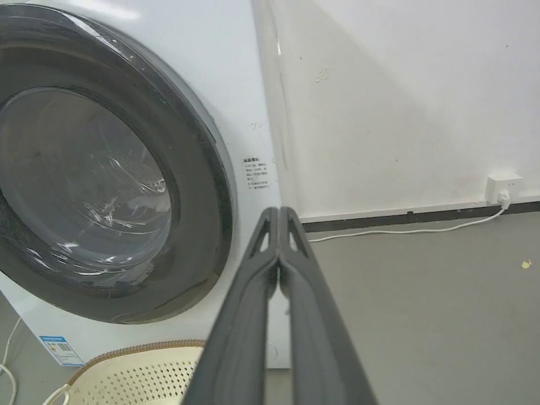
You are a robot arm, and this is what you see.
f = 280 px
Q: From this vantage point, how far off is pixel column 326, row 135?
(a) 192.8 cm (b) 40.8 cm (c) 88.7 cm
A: (c) 88.7 cm
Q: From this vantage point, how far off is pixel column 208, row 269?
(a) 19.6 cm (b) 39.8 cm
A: (b) 39.8 cm
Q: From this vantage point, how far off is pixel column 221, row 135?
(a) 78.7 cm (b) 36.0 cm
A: (b) 36.0 cm
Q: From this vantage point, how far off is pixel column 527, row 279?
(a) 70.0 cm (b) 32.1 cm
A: (a) 70.0 cm
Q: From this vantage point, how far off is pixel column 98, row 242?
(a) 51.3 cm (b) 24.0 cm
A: (a) 51.3 cm
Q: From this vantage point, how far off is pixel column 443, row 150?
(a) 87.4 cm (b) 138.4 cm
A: (a) 87.4 cm
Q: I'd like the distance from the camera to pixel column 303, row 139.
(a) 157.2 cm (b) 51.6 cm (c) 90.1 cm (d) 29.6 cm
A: (c) 90.1 cm
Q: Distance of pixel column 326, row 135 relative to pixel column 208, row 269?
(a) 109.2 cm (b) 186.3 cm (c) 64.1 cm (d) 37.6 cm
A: (c) 64.1 cm
